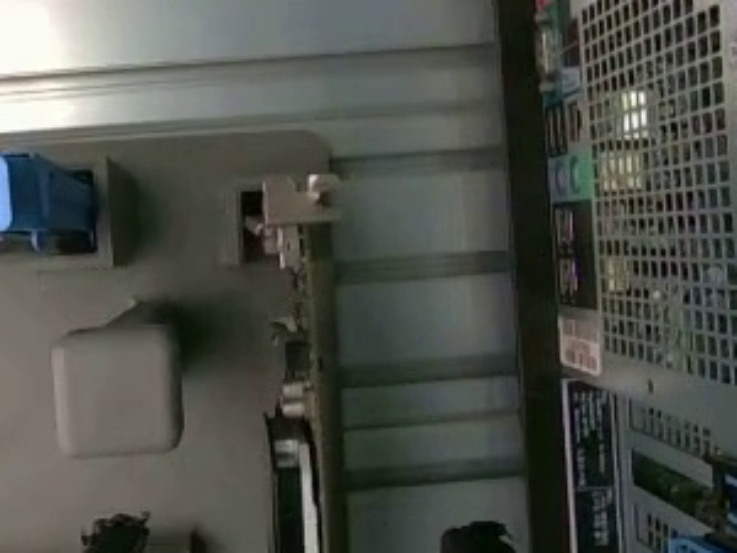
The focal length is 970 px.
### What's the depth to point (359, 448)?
Roughly 15 in.

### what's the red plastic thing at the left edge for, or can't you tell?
it's blue, not red, and i can't tell its use

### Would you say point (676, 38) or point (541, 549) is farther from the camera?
Point (541, 549).

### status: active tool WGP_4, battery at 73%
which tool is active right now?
WGP_4

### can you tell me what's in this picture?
a circuit board seen edge-on in a grey holder with a metal bracket at its end, a blue plastic part on the left, ribbed metal behind, and a computer case with a mesh grille and ports on the right.

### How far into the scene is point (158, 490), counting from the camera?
Roughly 14 in.

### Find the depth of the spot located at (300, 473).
Roughly 11 in.

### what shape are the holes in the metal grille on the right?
small squares or rectangles

